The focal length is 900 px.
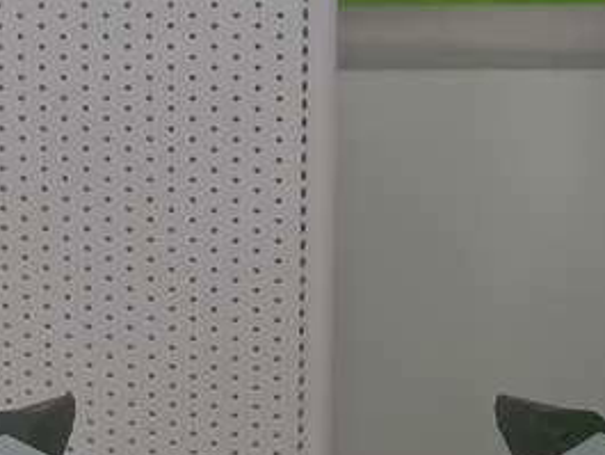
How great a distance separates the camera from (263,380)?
0.735 m

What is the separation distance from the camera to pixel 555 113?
1236mm

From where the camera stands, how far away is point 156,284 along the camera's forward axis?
0.724 m

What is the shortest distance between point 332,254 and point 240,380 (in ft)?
0.415

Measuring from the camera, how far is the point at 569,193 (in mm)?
1251

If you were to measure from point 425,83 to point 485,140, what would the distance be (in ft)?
0.368

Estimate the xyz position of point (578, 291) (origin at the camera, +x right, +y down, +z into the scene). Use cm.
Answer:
(37.9, 8.8, 127.0)

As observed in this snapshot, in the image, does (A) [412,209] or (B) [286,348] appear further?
(A) [412,209]

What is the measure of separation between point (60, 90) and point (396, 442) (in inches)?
31.38

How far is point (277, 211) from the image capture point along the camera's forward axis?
71.8cm

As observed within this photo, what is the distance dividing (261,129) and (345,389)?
642 millimetres

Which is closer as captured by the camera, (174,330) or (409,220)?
(174,330)

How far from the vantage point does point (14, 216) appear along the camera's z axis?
717mm

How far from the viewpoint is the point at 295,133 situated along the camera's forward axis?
2.331ft

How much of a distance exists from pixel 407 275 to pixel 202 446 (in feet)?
1.912

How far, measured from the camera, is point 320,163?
0.714 metres

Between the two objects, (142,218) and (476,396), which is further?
(476,396)

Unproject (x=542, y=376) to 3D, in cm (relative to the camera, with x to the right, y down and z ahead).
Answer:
(33.3, 20.8, 128.7)

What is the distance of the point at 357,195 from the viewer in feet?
4.069

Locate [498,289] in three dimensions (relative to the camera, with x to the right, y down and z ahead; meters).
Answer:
(0.270, 0.086, 1.270)

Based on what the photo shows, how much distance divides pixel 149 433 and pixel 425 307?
612 mm
